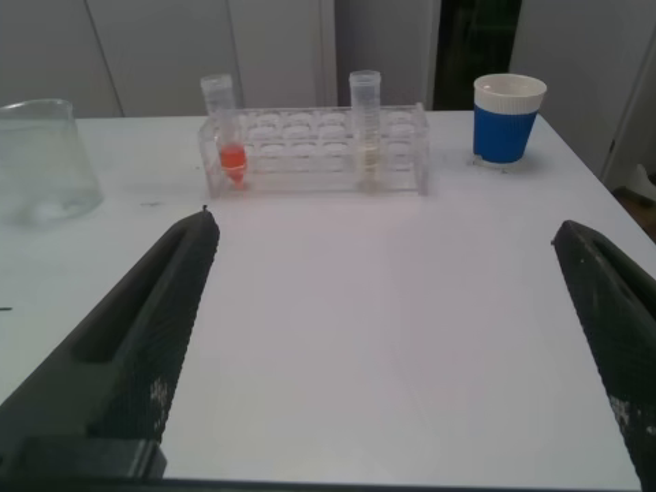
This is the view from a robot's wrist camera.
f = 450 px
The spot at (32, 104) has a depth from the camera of 46 centimeters.
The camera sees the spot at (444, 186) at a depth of 49 centimeters.
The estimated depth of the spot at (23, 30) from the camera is 127 centimeters.
